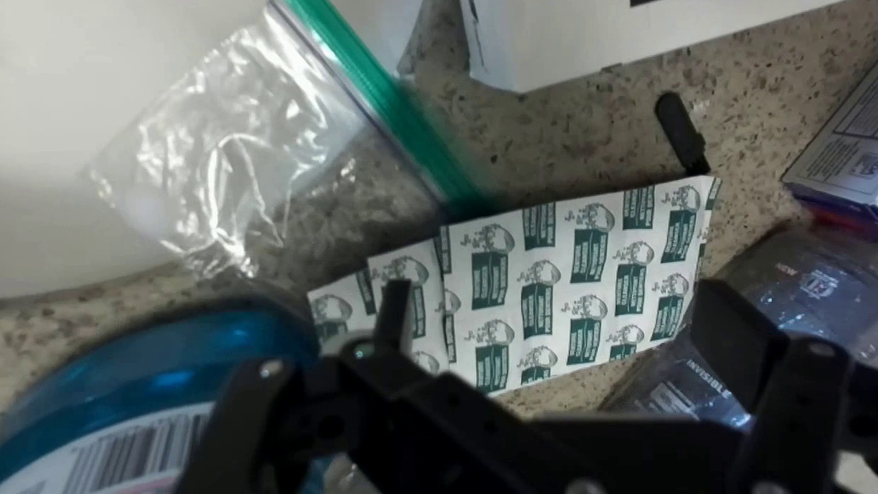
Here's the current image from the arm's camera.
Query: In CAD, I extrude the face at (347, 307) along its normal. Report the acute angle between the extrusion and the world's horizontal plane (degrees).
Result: 85 deg
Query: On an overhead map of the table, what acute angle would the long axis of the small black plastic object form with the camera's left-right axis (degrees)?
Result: 52 deg
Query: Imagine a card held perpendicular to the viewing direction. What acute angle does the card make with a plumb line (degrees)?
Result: 61 deg
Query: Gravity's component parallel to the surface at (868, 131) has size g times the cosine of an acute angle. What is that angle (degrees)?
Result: 9 deg
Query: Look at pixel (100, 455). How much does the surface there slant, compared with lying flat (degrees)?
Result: 78 deg
